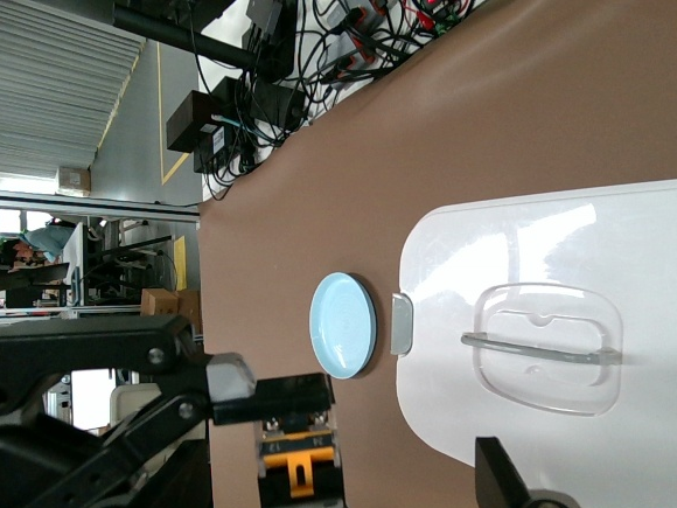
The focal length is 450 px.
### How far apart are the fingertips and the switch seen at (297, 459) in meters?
0.047 m

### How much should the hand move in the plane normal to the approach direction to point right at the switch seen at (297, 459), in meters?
left 0.022 m, then down 0.023 m

